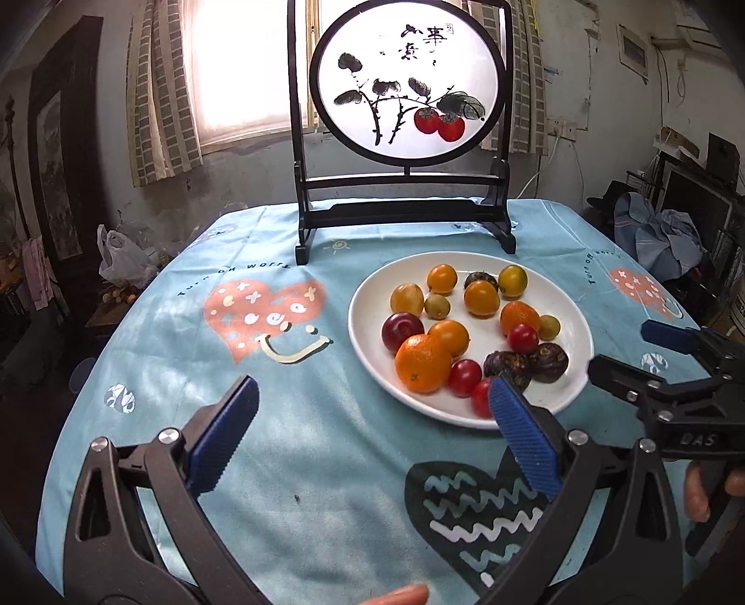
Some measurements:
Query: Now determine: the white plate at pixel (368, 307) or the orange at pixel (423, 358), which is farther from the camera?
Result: the white plate
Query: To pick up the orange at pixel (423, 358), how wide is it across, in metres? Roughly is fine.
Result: 0.04 metres
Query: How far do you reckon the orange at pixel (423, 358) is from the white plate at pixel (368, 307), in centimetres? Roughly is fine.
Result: 11 centimetres
